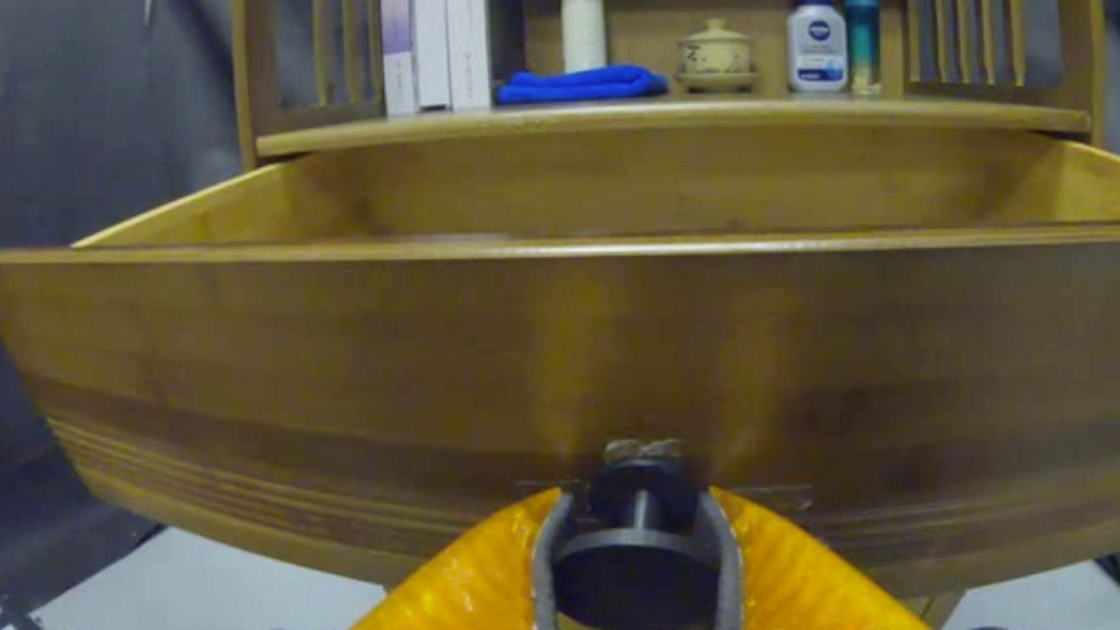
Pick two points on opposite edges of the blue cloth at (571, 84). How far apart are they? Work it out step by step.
True size: about 14.3 cm
Edge pixels: (497, 89), (664, 79)
Apparent size = sqrt((664 - 497)^2 + (89 - 79)^2) = 167 px
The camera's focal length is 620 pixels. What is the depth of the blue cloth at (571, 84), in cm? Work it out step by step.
Distance from the camera = focal length * true size / apparent size = 620 * 14.3 / 167 = 53.1 cm
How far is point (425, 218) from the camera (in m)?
0.370
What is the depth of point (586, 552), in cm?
10.1
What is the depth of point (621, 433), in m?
0.138
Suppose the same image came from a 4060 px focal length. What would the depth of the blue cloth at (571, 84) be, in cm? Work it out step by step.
Distance from the camera = focal length * true size / apparent size = 4060 * 14.3 / 167 = 347.7 cm
